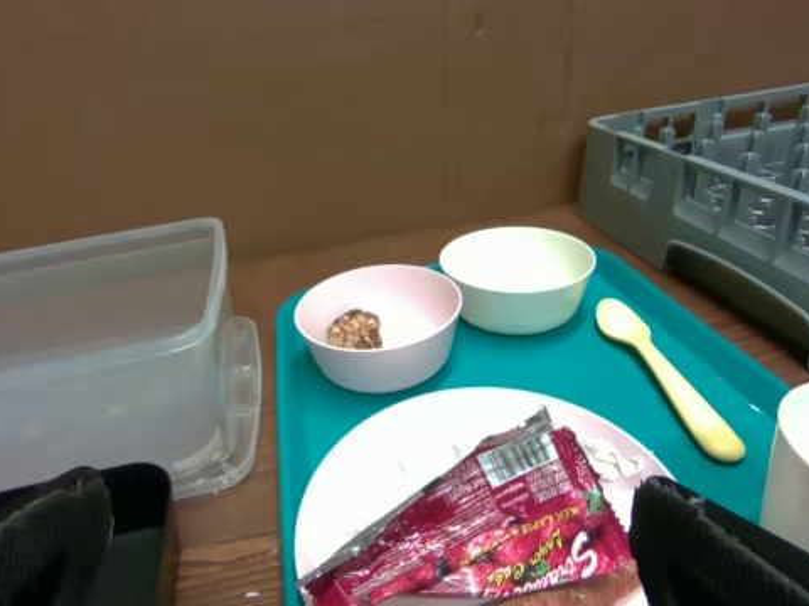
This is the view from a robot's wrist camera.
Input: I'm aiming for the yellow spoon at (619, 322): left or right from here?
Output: right
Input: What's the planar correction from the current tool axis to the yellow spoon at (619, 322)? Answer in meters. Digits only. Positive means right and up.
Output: 0.178, -0.113
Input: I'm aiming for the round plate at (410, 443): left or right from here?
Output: right
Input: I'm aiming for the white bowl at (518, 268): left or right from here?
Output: right
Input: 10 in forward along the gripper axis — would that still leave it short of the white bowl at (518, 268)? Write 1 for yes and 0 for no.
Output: 1
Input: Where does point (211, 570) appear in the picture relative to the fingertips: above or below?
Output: below
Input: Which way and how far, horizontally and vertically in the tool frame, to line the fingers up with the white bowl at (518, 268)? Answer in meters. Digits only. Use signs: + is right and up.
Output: 0.126, -0.109
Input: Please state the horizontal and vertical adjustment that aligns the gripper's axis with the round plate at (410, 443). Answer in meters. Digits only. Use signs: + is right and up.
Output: 0.022, -0.134
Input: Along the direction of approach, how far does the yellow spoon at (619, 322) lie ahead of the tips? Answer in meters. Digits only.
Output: 0.278
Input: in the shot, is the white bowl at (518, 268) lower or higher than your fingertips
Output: higher
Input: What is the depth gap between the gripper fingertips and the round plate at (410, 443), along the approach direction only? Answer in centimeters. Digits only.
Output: 17.2
